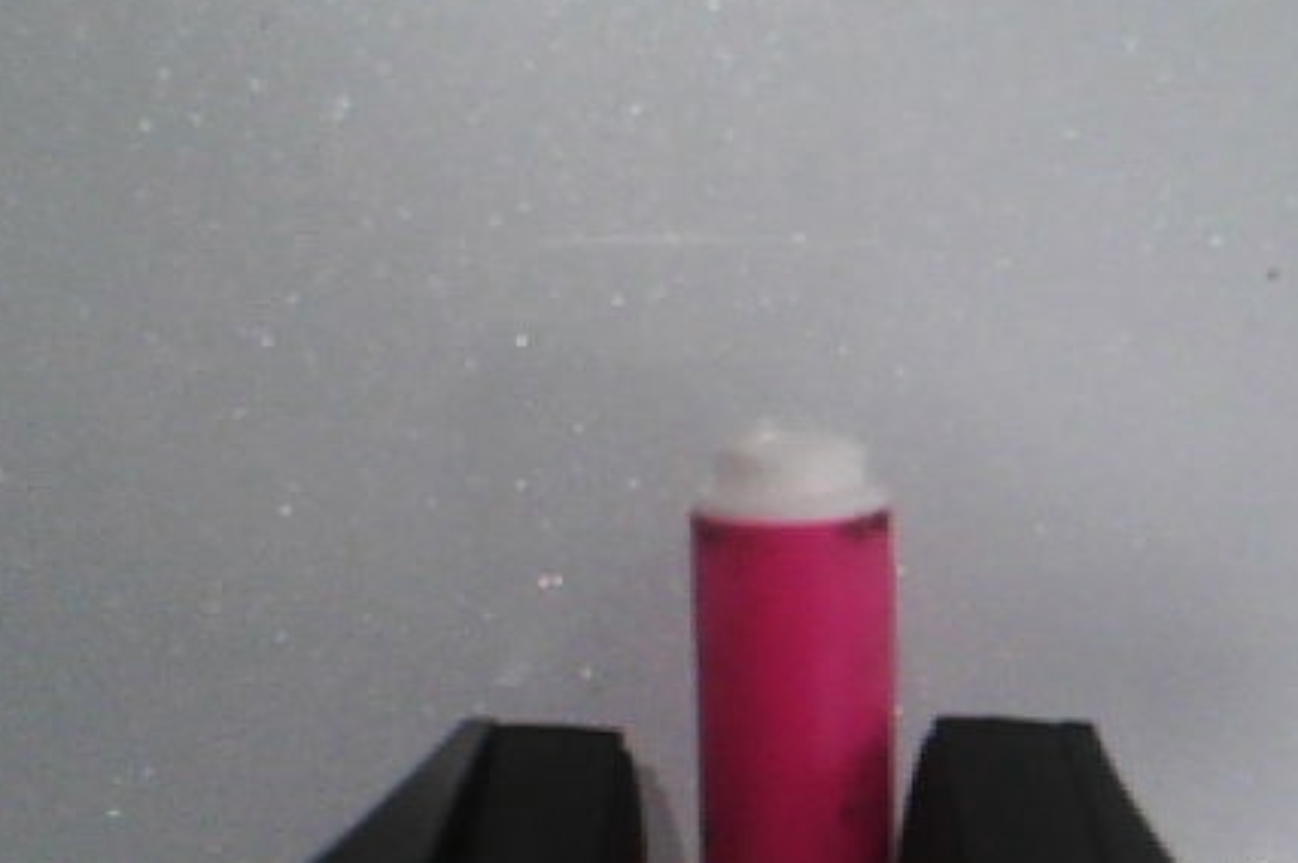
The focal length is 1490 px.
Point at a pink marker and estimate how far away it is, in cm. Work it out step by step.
Location: (791, 521)
Edge pixels: (705, 860), (890, 859)
Span in pixels = sqrt((890 - 705)^2 + (860 - 859)^2) = 185 px
True span: about 1.5 cm
Distance from the camera = focal length * true span / span in pixels = 1490 * 1.5 / 185 = 12.1 cm
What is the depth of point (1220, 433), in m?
0.125
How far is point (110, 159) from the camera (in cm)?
12.3
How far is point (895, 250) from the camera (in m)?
0.124
